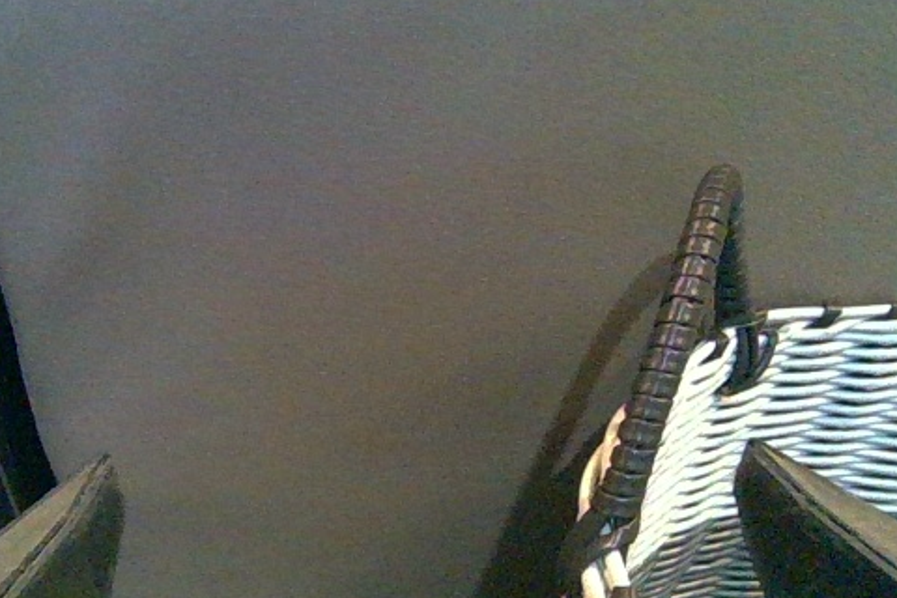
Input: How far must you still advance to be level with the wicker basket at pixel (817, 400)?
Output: Still 18.2 cm.
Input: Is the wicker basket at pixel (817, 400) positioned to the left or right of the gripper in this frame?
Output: right
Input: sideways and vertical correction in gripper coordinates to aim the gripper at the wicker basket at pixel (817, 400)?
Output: Go 19.6 cm to the right and 13.1 cm down.
